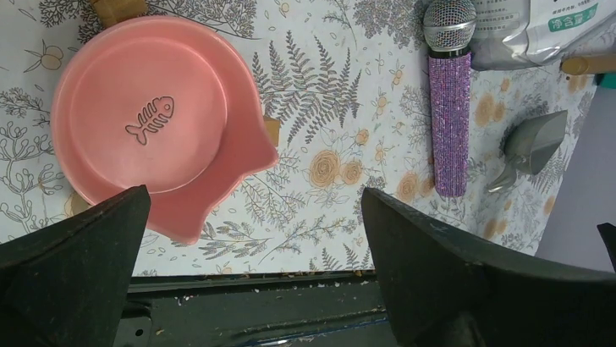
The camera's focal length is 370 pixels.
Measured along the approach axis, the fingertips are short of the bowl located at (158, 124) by 9 centimeters.
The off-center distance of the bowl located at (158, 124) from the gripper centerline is 7 centimeters left.
